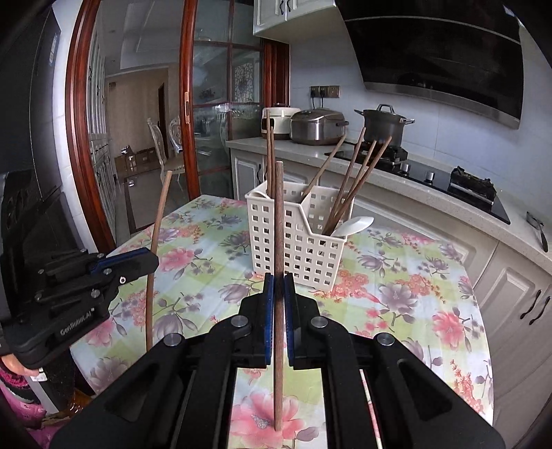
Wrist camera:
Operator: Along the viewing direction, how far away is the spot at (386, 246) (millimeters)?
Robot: About 449 millimeters.
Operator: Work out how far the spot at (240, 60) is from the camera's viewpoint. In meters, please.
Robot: About 1.244 meters.
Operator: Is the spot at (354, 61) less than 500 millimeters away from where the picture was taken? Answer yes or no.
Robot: No.
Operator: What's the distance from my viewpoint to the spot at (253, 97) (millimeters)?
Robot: About 1487 millimeters.
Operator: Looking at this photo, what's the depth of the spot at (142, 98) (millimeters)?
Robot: About 3939 millimeters.
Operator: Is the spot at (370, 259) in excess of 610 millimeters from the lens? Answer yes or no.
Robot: No.
